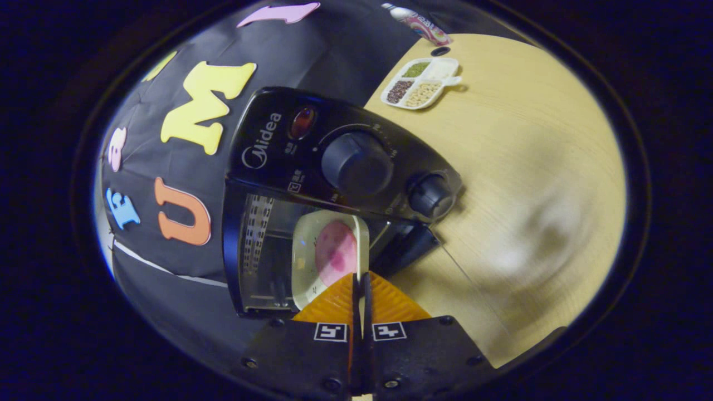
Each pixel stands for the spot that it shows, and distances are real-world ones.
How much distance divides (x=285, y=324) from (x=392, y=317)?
5.6 cm

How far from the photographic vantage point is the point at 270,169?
8.5 cm

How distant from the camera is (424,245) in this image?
0.559 feet

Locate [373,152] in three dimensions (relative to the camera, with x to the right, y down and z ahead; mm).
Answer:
(8, -29, 83)

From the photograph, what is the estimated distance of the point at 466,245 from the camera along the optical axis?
0.157 metres

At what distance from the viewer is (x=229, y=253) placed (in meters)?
0.112

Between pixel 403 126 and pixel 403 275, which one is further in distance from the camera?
pixel 403 126

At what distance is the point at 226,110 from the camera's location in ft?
1.168

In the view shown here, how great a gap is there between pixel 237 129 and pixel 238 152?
0.045ft

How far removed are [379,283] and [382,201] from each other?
0.069 m

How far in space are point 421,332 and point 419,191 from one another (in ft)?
0.352

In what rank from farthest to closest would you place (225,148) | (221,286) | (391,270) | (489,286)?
(221,286) → (225,148) → (391,270) → (489,286)

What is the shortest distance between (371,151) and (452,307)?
194 millimetres

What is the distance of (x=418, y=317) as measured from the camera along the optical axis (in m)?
0.073

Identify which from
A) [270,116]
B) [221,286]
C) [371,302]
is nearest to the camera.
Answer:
[270,116]

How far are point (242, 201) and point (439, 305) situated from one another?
8.68 inches

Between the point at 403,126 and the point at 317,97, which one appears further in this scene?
the point at 403,126

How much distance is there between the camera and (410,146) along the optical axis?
0.339ft

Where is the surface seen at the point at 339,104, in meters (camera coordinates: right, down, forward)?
(-0.009, -0.056, 0.075)

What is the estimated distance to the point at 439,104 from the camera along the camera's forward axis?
21.3 cm

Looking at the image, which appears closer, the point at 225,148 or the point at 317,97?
the point at 317,97

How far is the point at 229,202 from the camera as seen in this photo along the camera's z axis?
88mm

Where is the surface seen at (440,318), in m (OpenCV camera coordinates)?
(0.041, 0.063, 0.062)
